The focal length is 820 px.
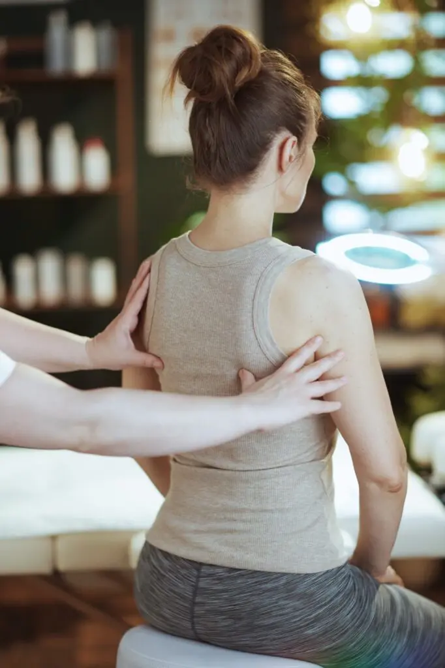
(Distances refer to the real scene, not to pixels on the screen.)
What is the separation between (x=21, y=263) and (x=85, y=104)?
0.95 metres

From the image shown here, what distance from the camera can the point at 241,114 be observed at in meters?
1.19

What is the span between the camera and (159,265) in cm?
135

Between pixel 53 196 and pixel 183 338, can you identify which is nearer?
pixel 183 338

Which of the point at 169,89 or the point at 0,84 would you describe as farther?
the point at 0,84

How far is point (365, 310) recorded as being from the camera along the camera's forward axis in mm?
1202

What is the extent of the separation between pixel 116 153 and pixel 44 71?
0.59 meters

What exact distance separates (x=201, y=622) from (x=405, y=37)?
11.5 ft

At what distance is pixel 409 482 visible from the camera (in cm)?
211

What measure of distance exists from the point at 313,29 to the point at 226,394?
11.3 feet

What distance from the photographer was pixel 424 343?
168 inches

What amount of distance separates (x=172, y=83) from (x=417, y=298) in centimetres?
318

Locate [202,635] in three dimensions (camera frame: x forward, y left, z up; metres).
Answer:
(1.25, 0.03, -0.46)

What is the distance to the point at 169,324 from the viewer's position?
130 cm

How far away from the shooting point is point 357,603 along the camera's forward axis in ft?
4.05

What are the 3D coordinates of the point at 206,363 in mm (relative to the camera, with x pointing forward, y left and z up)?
(1245, 24, -44)

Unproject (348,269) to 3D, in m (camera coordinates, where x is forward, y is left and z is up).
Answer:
(1.20, -0.18, 0.09)

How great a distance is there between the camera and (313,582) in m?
1.21

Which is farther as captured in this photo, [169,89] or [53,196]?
[53,196]

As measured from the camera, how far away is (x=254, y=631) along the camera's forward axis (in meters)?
1.21

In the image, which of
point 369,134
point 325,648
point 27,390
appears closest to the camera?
point 27,390

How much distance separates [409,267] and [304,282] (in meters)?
1.30

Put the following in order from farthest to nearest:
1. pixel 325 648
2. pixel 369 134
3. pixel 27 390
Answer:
1. pixel 369 134
2. pixel 325 648
3. pixel 27 390
